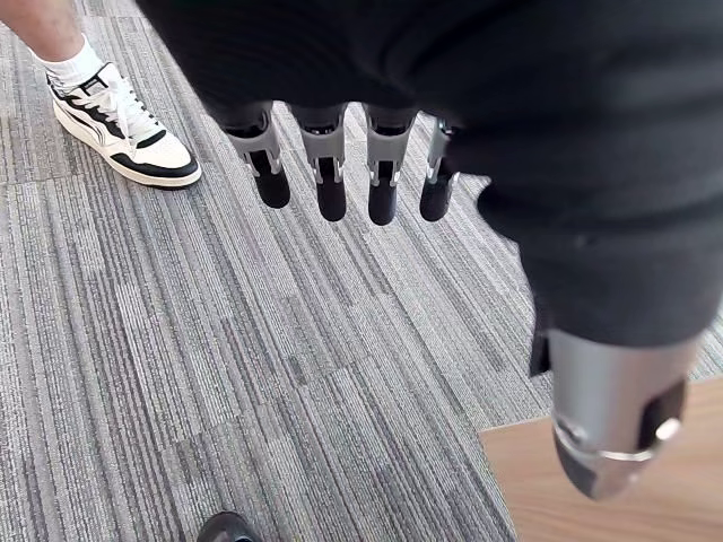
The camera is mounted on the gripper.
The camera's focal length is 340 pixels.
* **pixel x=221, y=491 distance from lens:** 0.416 m
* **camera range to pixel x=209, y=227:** 0.585 m
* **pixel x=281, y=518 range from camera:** 0.421 m
